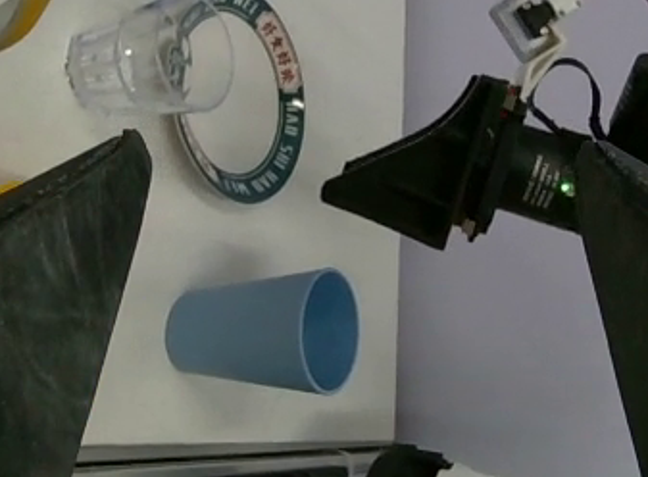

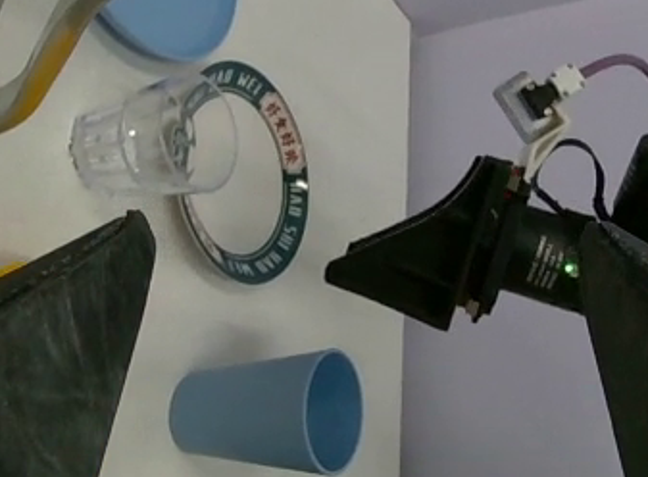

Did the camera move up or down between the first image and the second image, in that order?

Up.

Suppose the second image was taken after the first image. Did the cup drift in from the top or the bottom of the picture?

The top.

